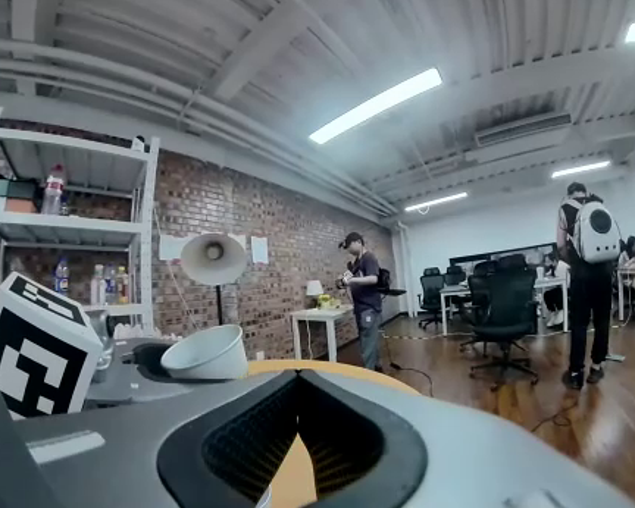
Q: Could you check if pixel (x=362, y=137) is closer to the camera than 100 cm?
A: no
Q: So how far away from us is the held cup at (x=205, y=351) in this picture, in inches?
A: 7.6 in from the camera.
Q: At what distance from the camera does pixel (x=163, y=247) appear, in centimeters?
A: Somewhere near 151.7 cm.
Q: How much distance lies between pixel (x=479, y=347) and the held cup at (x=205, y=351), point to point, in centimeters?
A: I'd say 332.1 cm.
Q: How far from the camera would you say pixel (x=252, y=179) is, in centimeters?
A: That's 234.9 cm.
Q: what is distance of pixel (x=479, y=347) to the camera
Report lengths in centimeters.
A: The depth is 240.0 cm.
